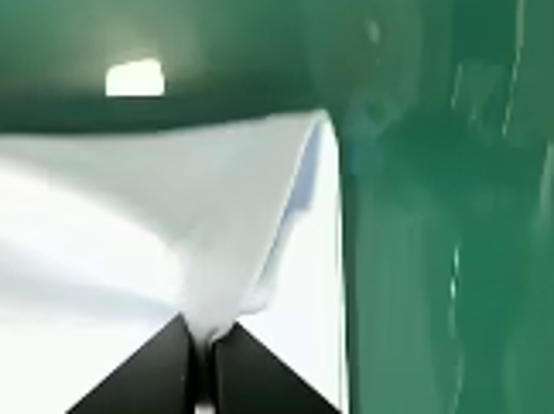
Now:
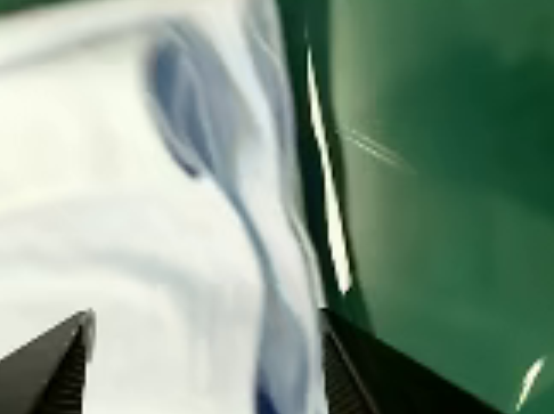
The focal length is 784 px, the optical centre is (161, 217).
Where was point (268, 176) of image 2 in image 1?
[328, 241]
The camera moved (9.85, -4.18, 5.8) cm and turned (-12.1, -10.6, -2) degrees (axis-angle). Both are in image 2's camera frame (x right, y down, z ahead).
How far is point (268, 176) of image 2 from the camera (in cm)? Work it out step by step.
Same point in image 1: (328, 241)
Lens distortion: small
Corrected for the turn = (328, 241) rotated by (12.1, 10.6, 2) degrees = (494, 79)
Parallax in x = 494 - 268 = 226 px
Pixels from centre = 494 - 161 = 333 px
Depth = (focal length · move right - pixels from centre · move ahead) / parallax = (784 · 9.85 - 333 · 5.8) / 226 = (7722.4 - 1931.4) / 226 = 5791 / 226 = 25.6 cm
